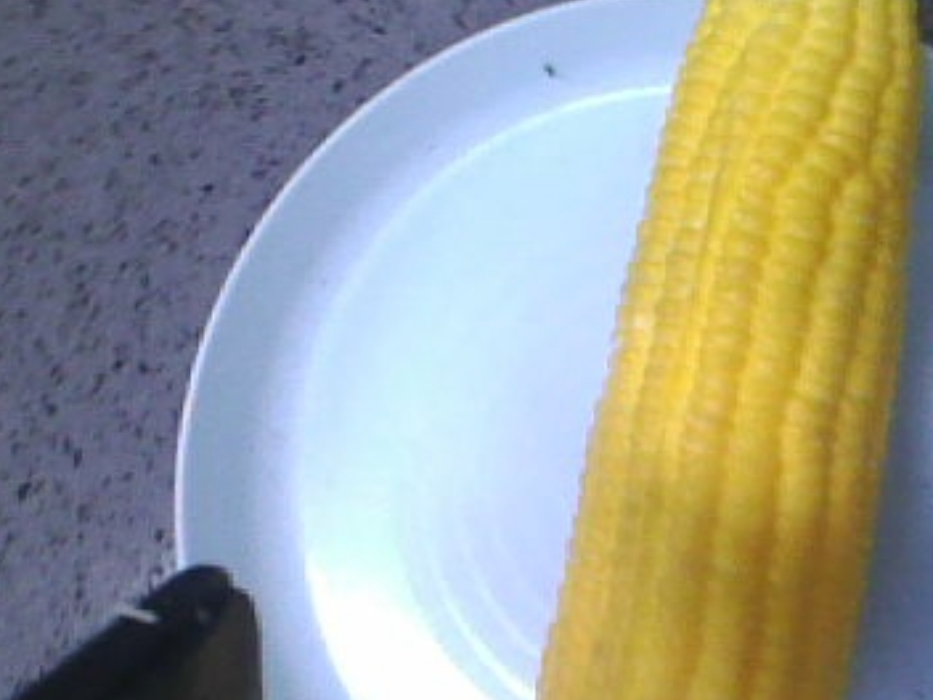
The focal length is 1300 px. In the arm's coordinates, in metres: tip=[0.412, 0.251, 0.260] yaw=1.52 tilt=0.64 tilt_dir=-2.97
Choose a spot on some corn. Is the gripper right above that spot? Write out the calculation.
Corn: pixel (693, 677)
Where the gripper would land: (762, 649)
Gap right in the picture ~ -0.011 m
Gap up in the picture ~ -0.005 m
Picture right, in the arm's axes = (cos(yaw), sin(yaw)) = (cos(1.52), sin(1.52)) = (0.051, 0.999)
Picture up, in the arm's axes = (-sin(yaw), cos(yaw)) = (-0.999, 0.051)
Move = gap right * picture right + gap up * picture up = -0.011 * (0.051, 0.999) + (-0.005) * (-0.999, 0.051) = (0.004, -0.011) m
Goal = tip + move = (0.412, 0.251) + (0.004, -0.011) = (0.416, 0.240) m
Distance to move = sqrt(0.004**2 + (-0.011)**2) = 0.012 m
Lined up (within 0.02 m)? 0.012 < 0.02, so yes
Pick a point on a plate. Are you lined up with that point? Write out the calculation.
Plate: pixel (406, 346)
Where the gripper would land: (762, 649)
Gap right in the picture ~ -0.072 m
Gap up in the picture ~ 0.060 m
Picture right, in the arm's axes = (cos(yaw), sin(yaw)) = (cos(1.52), sin(1.52)) = (0.051, 0.999)
Picture up, in the arm's axes = (-sin(yaw), cos(yaw)) = (-0.999, 0.051)
Move = gap right * picture right + gap up * picture up = -0.072 * (0.051, 0.999) + 0.060 * (-0.999, 0.051) = (-0.064, -0.069) m
Goal = tip + move = (0.412, 0.251) + (-0.064, -0.069) = (0.348, 0.182) m
Distance to move = sqrt((-0.064)**2 + (-0.069)**2) = 0.094 m
Lined up (within 0.02 m)? 0.094 >= 0.02, so no
